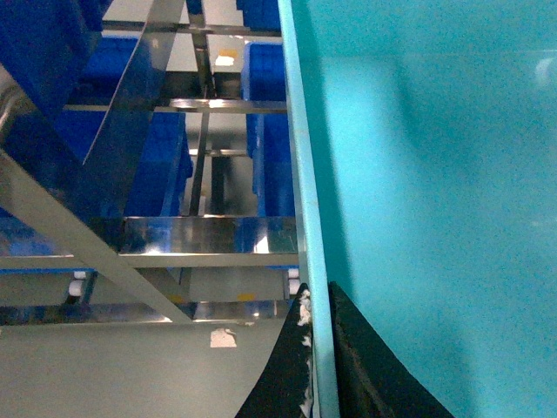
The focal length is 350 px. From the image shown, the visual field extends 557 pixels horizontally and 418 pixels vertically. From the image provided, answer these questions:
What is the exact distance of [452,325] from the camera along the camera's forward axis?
168mm

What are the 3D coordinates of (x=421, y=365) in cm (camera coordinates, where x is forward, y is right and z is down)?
(15.9, 6.2, 6.9)

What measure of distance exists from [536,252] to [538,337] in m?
0.044

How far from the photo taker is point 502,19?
0.207 metres

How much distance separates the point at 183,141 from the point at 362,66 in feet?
2.007

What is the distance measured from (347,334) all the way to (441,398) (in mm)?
111

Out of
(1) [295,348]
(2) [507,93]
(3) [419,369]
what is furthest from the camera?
(2) [507,93]

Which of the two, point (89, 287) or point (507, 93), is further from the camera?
point (89, 287)

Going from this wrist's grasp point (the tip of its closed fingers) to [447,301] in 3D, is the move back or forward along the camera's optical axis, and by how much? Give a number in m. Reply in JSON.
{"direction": "forward", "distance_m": 0.072}

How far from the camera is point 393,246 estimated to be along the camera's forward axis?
0.180m

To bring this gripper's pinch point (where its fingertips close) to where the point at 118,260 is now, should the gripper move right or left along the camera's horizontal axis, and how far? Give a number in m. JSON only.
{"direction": "left", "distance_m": 0.152}

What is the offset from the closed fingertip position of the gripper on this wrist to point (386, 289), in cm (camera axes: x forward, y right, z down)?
(7.1, 4.1, 1.4)

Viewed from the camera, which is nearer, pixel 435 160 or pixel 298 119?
pixel 298 119

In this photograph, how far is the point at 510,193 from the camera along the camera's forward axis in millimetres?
193

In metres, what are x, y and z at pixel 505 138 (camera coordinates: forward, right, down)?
(0.205, 0.129, -0.045)

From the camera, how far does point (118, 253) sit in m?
0.291

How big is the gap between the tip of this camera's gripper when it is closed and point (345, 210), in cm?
9.1

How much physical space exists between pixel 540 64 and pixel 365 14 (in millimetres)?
122

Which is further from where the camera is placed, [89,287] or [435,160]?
[89,287]

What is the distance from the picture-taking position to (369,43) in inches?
8.32

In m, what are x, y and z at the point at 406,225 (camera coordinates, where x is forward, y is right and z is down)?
(0.184, 0.064, 0.005)

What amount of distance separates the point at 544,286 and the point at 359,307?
0.317 feet

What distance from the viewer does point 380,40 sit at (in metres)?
0.210

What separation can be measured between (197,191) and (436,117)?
72.8 cm

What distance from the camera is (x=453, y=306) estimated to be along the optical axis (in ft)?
0.563

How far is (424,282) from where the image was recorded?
0.175 meters

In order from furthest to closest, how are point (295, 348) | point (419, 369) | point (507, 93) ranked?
1. point (507, 93)
2. point (419, 369)
3. point (295, 348)
